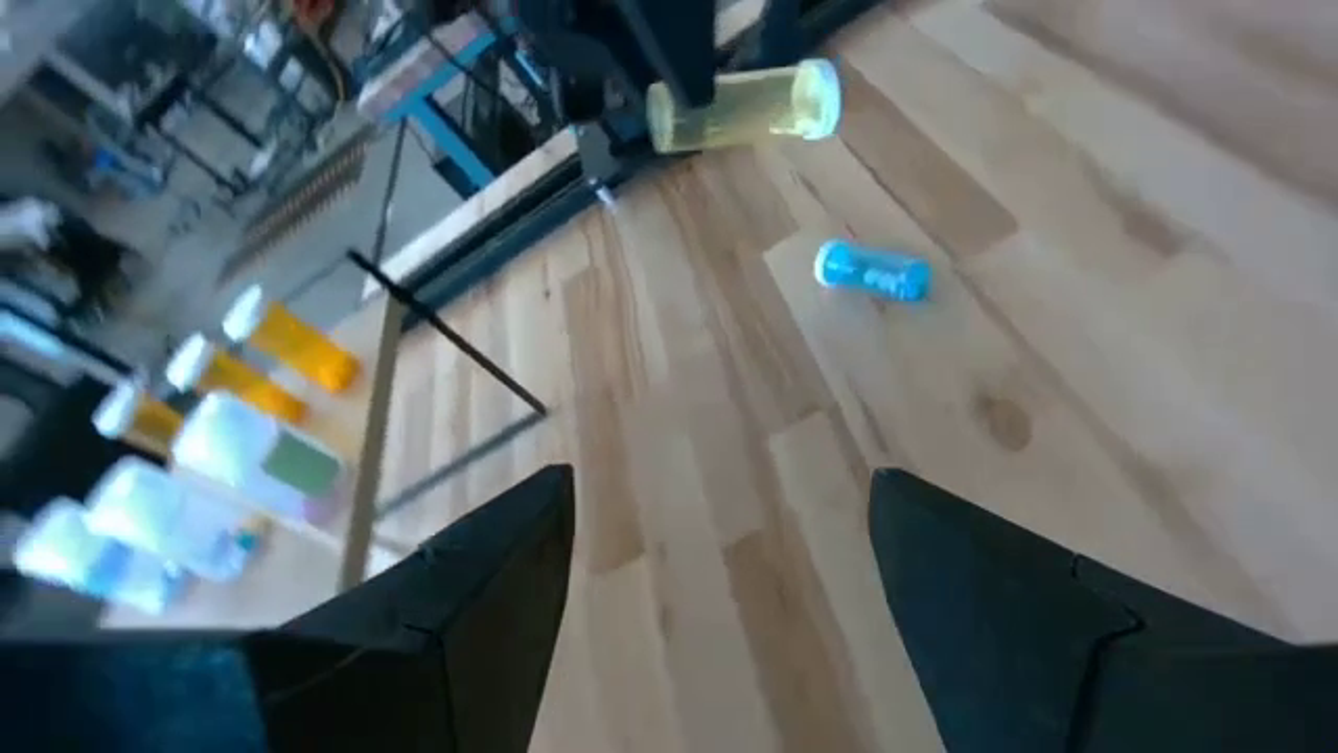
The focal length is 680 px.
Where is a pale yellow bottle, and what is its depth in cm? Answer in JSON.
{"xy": [782, 101], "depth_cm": 21.6}
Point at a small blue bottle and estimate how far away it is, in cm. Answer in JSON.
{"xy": [885, 272], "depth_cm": 38.3}
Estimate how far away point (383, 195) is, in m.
3.622
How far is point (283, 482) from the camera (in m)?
0.273
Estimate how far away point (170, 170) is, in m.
4.413
